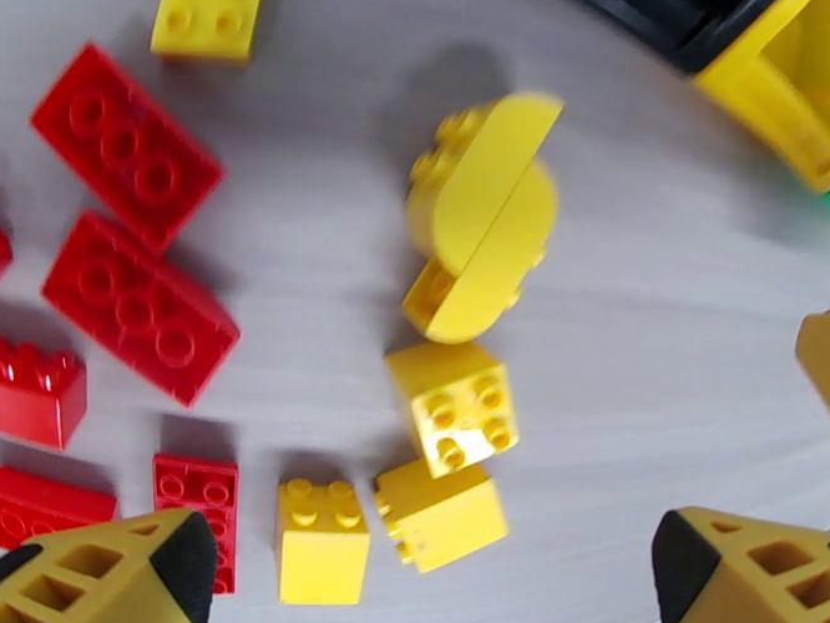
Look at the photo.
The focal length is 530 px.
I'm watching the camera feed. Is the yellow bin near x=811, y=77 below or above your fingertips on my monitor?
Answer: Above
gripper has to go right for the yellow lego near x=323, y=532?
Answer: No
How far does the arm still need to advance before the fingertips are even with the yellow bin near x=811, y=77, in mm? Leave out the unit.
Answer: 190
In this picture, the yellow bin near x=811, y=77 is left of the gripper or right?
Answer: right
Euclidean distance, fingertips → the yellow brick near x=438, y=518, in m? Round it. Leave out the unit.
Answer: 0.09
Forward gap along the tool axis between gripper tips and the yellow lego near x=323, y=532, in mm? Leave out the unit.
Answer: 54
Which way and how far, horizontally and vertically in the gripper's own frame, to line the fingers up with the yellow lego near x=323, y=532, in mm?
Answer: left: 35, down: 64
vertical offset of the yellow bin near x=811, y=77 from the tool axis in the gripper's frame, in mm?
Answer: up: 102
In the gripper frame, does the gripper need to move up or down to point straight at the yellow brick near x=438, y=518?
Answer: down
